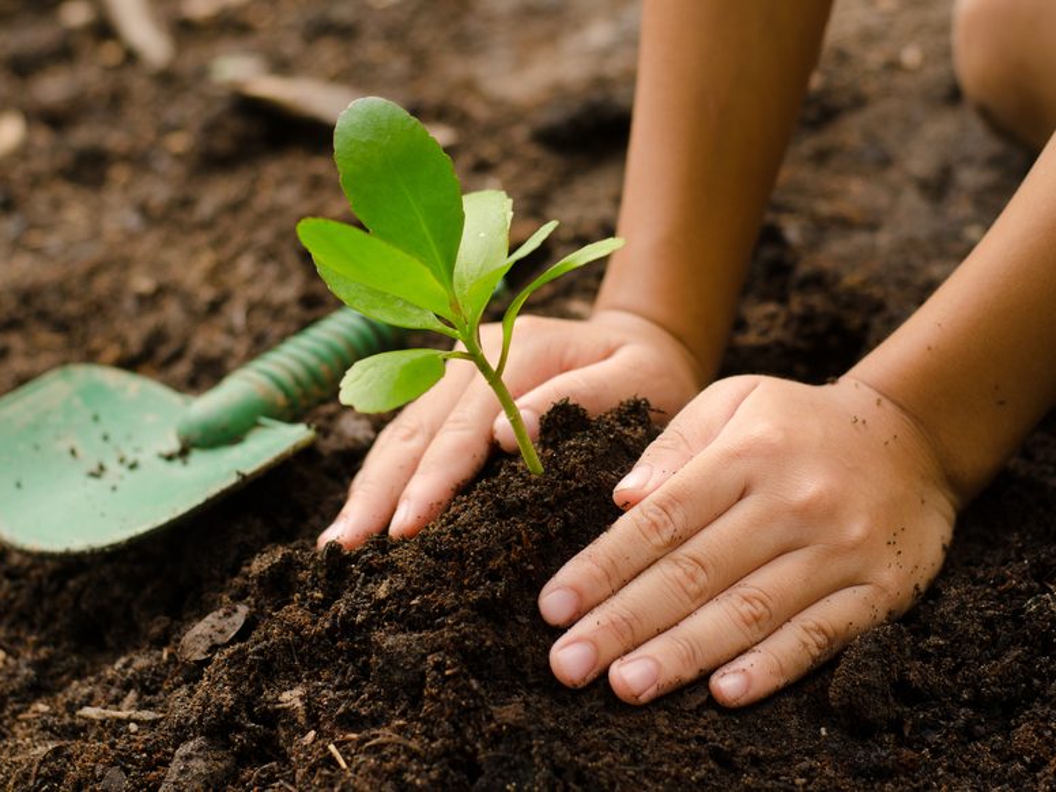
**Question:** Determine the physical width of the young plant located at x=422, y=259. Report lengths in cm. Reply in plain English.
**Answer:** Maybe 12.3 centimetres.

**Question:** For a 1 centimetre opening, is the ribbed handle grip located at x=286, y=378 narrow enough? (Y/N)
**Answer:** N

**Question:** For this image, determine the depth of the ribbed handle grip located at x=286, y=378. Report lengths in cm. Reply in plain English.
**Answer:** Depth: 68.1 centimetres.

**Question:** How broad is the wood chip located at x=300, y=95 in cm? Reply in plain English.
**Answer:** 2.2 centimetres

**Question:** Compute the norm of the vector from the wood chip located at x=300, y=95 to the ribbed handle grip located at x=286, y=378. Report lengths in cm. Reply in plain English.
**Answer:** Best guess: 29.9 centimetres.

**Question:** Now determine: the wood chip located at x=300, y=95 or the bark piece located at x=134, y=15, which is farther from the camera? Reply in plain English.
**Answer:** The bark piece is the more distant one.

